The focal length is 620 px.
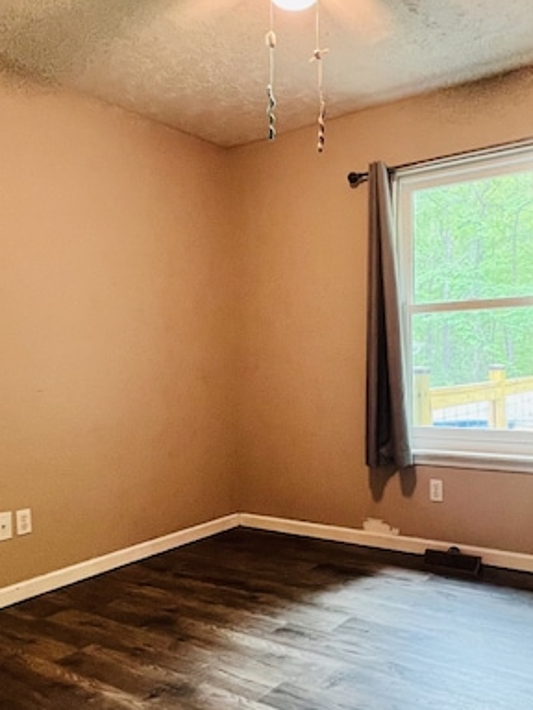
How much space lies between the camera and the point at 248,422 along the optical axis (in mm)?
4156

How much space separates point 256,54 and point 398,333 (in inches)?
60.1

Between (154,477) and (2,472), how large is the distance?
0.91 meters

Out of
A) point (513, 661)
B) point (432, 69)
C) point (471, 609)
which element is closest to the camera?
point (513, 661)

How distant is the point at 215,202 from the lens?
4.16 metres

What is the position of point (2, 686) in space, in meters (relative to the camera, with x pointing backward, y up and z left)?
(-2.16, -1.15, 0.89)

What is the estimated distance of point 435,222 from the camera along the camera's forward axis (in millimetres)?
3486

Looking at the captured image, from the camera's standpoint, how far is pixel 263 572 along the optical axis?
3209 mm

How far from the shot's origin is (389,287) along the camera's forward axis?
3.38 meters

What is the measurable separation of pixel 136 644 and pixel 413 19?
9.14 feet

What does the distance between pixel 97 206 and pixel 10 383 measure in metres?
1.05

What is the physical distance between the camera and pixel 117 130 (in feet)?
11.8

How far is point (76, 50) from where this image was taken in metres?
2.97

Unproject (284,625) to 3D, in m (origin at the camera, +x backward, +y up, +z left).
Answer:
(-2.51, -1.13, -0.09)

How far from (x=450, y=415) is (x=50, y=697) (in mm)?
2320

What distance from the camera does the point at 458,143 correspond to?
328 cm

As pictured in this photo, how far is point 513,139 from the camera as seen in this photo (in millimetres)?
3083

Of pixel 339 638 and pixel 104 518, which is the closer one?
pixel 339 638

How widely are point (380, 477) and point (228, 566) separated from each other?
0.99 m

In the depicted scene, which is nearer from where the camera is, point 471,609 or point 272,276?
point 471,609

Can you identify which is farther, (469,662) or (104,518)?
(104,518)

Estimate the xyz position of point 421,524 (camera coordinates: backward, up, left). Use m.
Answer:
(-3.36, -0.96, -0.89)

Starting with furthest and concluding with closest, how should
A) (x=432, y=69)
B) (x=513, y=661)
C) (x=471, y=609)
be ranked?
(x=432, y=69) > (x=471, y=609) > (x=513, y=661)
